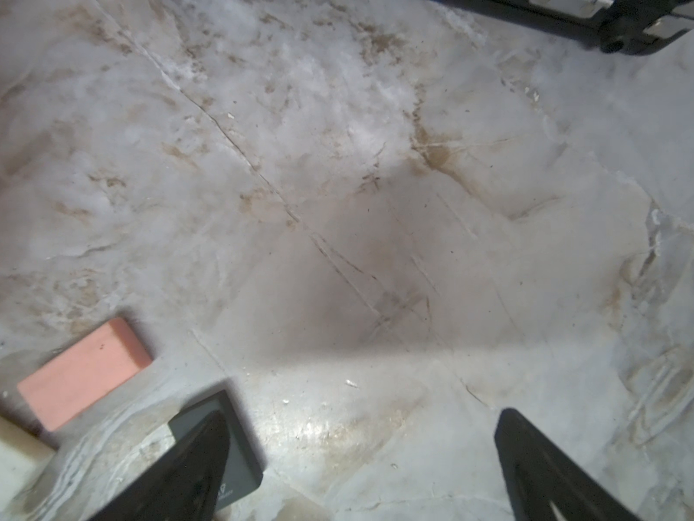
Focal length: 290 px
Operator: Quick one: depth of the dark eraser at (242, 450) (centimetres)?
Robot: roughly 13.8 centimetres
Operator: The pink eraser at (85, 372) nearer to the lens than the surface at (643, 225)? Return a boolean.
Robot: true
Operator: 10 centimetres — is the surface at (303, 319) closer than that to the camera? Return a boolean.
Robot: false
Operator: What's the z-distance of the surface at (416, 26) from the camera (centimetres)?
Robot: roughly 14.9 centimetres
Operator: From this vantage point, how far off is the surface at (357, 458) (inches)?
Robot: roughly 5.9 inches
